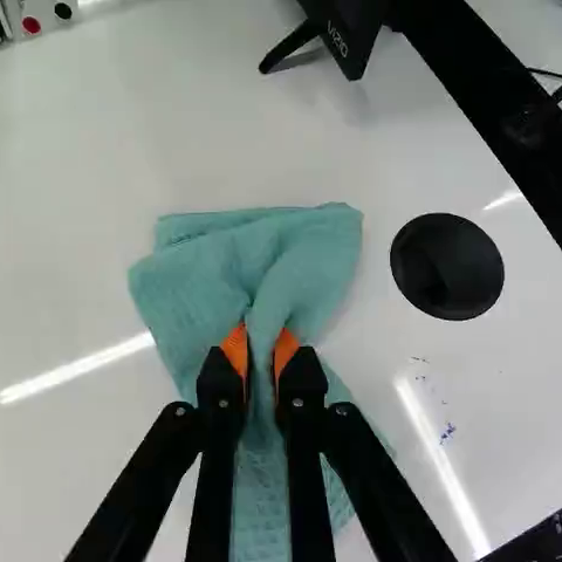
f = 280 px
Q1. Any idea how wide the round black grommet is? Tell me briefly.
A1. The width of the round black grommet is 89 millimetres.

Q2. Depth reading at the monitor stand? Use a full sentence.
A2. The image puts the monitor stand at a depth of 215 millimetres.

